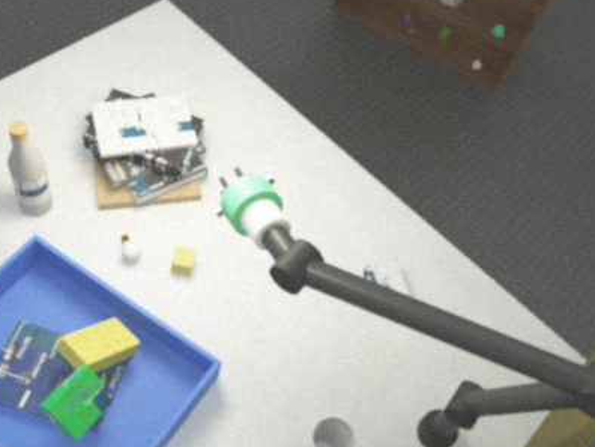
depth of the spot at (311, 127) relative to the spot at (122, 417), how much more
Around 0.41m
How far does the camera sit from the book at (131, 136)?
Around 1.39m
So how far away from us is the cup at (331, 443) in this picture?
Around 1.23m
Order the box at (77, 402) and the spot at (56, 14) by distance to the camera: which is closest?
The box at (77, 402)
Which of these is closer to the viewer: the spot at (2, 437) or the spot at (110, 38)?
The spot at (2, 437)
